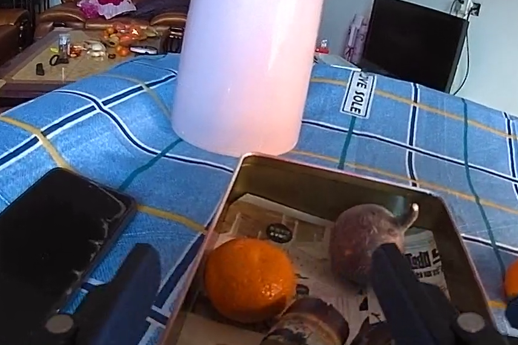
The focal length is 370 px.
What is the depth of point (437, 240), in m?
0.237
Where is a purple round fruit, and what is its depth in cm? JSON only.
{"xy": [365, 242], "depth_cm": 20.0}
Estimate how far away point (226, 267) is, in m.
0.170
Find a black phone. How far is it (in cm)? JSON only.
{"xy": [32, 254], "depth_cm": 17.4}
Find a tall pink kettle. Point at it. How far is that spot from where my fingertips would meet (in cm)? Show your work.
Where the fingertips would meet: pixel (263, 249), depth ≈ 13.1 cm
Tall pink kettle: pixel (252, 37), depth ≈ 30.2 cm
Ahead = object depth - fingertip depth = 30.2 - 13.1 = 17.1 cm
Right of the fingertips ≈ -0.9 cm
Down from the fingertips ≈ -13.3 cm
Straight-line distance = √(ahead² + right² + down²) = √(17.1² + (-0.9)² + (-13.3)²) = 21.7 cm
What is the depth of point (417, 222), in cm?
25.8
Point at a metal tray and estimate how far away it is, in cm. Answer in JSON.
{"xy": [450, 224], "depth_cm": 21.9}
